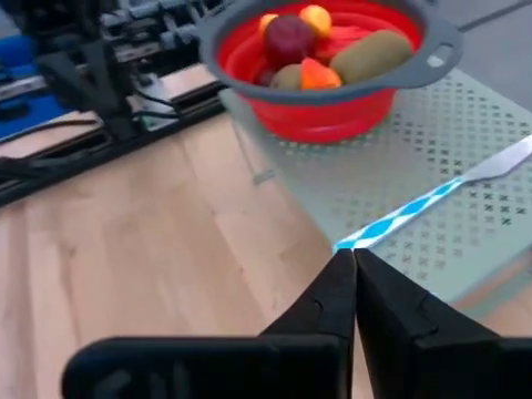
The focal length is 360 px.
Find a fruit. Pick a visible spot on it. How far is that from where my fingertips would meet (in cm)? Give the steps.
Where the fingertips would meet: at (351, 261), depth: about 10.9 cm
Fruit: at (290, 37), depth: about 29.7 cm
Ahead = object depth - fingertip depth = 29.7 - 10.9 = 18.8 cm
Right of the fingertips: about -3.2 cm
Down from the fingertips: about -15.5 cm
Straight-line distance = sqrt(ahead^2 + right^2 + down^2) = sqrt(18.8^2 + (-3.2)^2 + (-15.5)^2) = 24.6 cm
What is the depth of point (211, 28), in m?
0.329
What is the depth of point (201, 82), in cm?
67.4
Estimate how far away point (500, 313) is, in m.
0.372
